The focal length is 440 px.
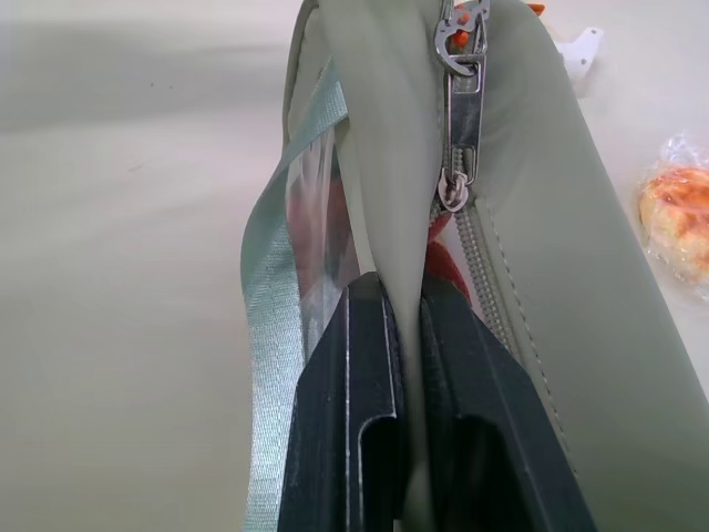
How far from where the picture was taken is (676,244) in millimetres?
312

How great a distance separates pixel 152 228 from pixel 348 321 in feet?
0.631

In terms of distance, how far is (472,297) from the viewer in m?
0.094

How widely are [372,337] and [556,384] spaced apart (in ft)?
0.146

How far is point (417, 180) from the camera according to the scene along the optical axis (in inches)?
3.25

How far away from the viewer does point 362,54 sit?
0.303 feet

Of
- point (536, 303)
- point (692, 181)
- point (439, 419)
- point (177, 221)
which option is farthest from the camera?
point (692, 181)

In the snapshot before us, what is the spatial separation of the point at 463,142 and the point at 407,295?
0.140 feet

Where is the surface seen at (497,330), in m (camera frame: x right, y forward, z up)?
(0.031, 0.090, -0.013)

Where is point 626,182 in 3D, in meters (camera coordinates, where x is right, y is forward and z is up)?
(0.224, 0.349, 0.068)

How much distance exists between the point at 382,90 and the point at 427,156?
0.017m

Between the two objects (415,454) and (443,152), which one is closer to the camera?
(415,454)

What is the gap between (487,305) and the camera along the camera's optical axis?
0.303 ft

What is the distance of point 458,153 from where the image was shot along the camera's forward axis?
0.097 metres

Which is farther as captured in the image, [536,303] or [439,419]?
[536,303]

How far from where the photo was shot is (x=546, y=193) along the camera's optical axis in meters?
0.101

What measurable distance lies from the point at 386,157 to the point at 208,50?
0.262 metres

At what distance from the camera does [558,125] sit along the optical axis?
10.3 cm

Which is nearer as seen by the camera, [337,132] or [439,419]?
[439,419]

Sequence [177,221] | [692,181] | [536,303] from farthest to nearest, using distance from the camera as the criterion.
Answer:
[692,181]
[177,221]
[536,303]

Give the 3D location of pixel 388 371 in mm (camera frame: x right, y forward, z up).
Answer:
(6, 61, -15)

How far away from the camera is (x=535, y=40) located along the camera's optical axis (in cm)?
10.5

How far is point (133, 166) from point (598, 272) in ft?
0.773
